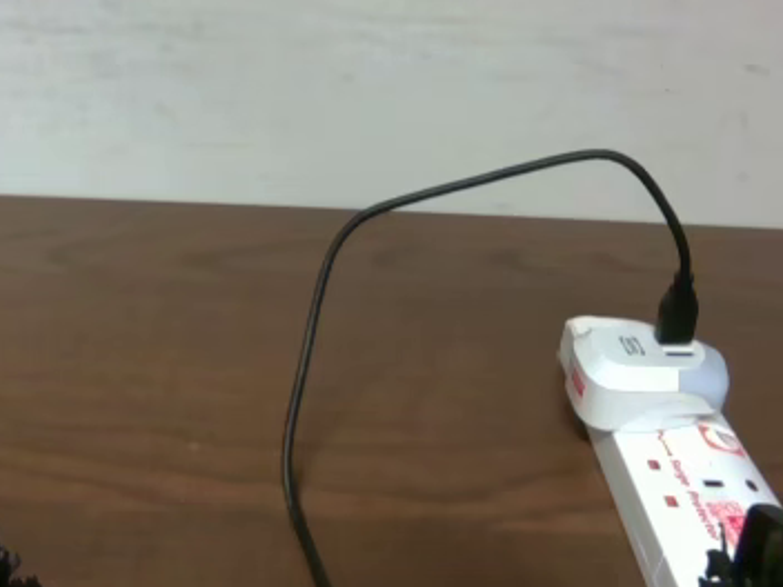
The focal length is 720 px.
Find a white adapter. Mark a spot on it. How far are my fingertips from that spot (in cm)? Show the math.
Where the fingertips would meet: at (352, 584), depth ≈ 9.5 cm
White adapter: at (643, 385), depth ≈ 32.8 cm
Ahead = object depth - fingertip depth = 32.8 - 9.5 = 23.3 cm
Right of the fingertips ≈ 13.2 cm
Down from the fingertips ≈ -0.4 cm
Distance = √(ahead² + right² + down²) = √(23.3² + 13.2² + (-0.4)²) = 26.8 cm
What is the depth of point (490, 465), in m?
0.350
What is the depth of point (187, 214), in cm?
60.2
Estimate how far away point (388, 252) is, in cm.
54.6
